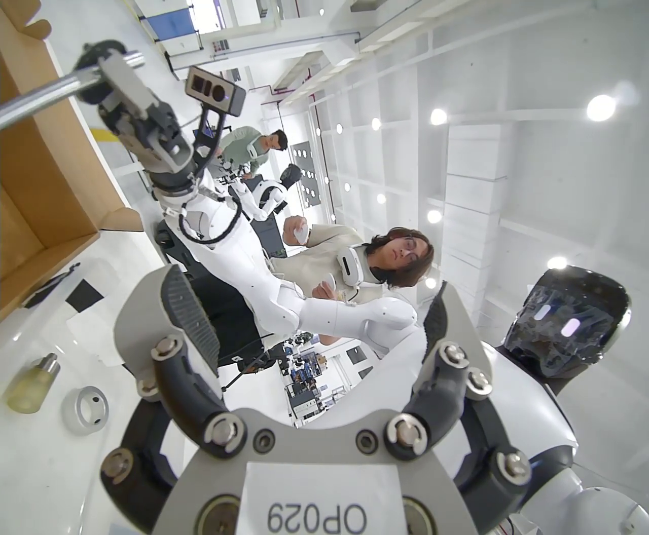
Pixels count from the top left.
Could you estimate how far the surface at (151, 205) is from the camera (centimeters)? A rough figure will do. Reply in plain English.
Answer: Its depth is about 222 cm.
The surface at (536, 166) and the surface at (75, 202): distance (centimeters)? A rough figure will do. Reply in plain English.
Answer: Estimated: 420 cm.
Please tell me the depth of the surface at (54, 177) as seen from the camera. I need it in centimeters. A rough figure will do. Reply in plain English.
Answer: Approximately 26 cm.
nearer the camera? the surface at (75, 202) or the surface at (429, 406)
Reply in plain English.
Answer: Going with the surface at (429, 406).
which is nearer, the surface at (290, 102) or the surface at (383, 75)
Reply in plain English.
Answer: Closer: the surface at (383, 75)
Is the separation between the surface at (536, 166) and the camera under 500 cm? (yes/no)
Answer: Yes.
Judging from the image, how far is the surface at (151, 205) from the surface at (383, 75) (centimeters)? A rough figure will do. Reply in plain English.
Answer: The distance is about 459 cm.
